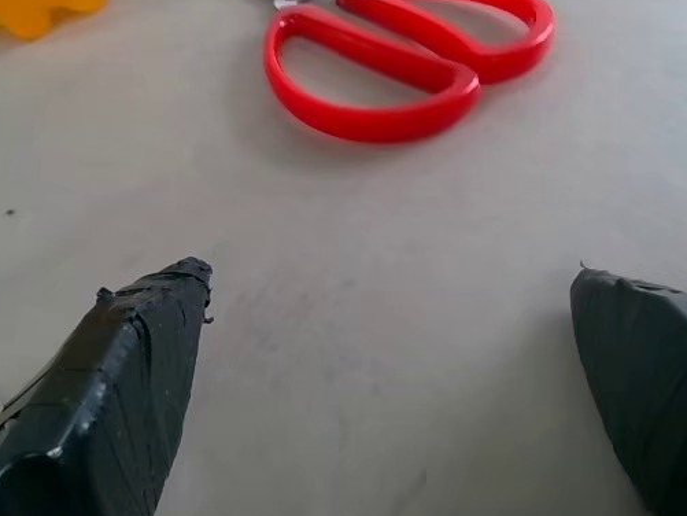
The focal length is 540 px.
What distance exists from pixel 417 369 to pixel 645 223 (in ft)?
0.205

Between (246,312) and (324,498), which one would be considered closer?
(324,498)

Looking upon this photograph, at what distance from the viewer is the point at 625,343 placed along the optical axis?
8.1 centimetres

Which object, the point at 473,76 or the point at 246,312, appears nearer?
the point at 246,312

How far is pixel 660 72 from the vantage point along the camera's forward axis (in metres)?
0.149

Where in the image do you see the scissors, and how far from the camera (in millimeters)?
[403,51], 159 millimeters

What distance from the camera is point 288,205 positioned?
0.422 feet

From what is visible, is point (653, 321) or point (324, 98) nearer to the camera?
point (653, 321)

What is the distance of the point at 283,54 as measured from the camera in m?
0.175

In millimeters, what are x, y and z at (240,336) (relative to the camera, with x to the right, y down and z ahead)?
(-20, 16, 107)

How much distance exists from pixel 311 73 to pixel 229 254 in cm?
7.5

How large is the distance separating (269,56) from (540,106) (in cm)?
7.9

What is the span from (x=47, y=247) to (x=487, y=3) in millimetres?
155

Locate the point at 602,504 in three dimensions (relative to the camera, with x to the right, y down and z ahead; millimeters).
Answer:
(39, 37, 83)

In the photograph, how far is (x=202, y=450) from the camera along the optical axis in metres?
0.090

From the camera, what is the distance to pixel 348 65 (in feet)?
0.553

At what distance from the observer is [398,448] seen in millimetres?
91

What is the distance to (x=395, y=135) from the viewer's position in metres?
0.143
